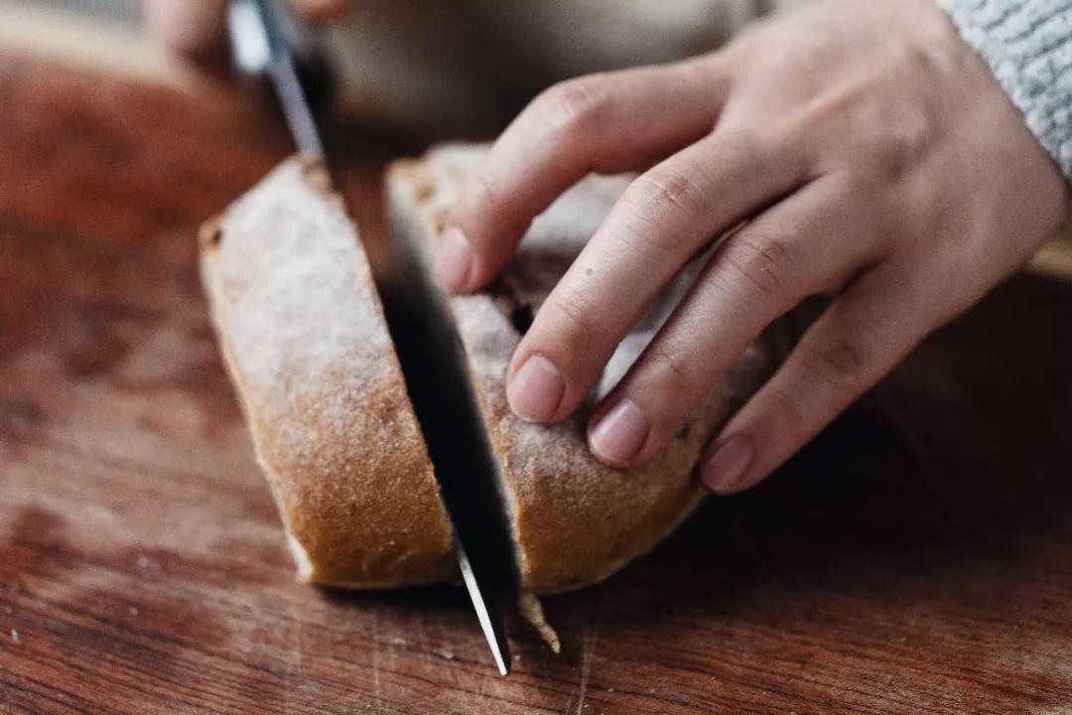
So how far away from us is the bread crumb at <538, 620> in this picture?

About 31.9 centimeters

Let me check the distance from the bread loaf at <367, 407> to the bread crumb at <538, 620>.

About 5.8 centimeters

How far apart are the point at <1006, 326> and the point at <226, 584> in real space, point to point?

About 21.7 centimeters

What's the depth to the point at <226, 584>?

About 33.4 centimeters

